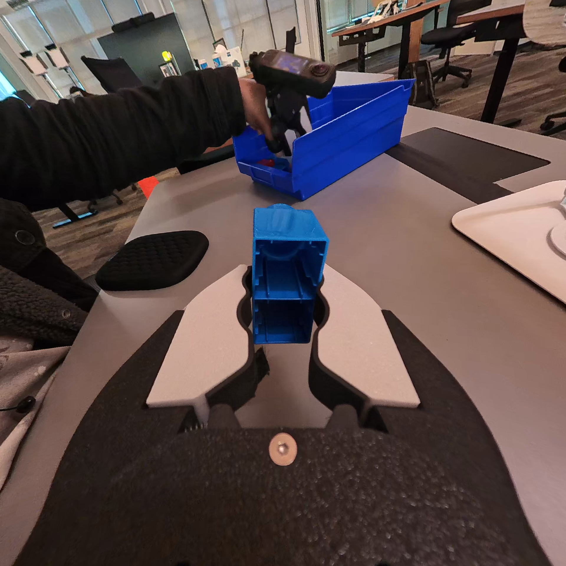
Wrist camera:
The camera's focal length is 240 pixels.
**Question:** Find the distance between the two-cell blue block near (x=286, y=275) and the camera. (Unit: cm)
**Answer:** That's 12.4 cm.

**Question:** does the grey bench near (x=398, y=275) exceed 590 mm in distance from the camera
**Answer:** No.

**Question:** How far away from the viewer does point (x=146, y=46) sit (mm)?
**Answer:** The camera is 4190 mm from point (x=146, y=46).

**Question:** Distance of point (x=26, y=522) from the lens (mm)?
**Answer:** That's 182 mm.

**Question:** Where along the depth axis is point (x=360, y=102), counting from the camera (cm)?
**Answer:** The camera is 51.5 cm from point (x=360, y=102).

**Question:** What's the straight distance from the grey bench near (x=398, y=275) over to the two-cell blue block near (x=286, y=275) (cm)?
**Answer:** It's about 18.3 cm.

